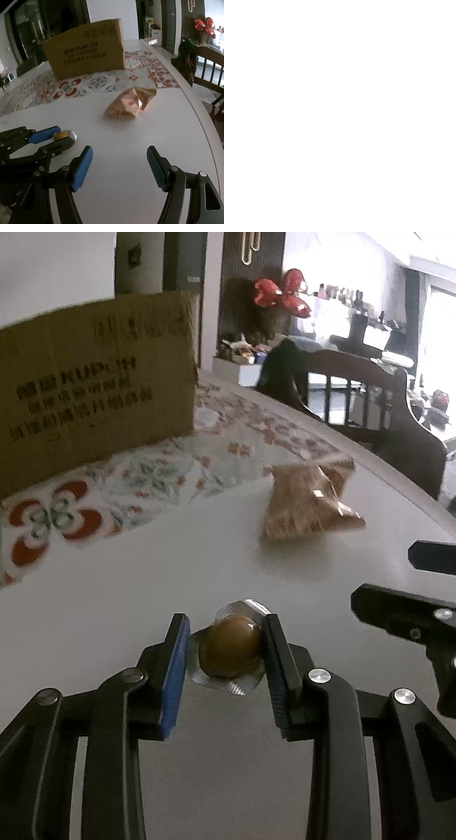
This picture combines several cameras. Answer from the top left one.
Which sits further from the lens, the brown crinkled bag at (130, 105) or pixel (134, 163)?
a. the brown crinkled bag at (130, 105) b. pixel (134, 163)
a

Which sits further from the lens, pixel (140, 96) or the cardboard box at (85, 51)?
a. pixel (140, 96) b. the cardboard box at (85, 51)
b

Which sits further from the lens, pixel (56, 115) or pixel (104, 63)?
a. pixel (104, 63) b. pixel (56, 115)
a

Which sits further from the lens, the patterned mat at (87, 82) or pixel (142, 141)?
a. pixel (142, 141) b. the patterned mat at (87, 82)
b

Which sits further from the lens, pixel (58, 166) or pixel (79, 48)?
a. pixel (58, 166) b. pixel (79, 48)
b

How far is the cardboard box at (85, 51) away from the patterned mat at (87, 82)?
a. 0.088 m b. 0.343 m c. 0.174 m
a

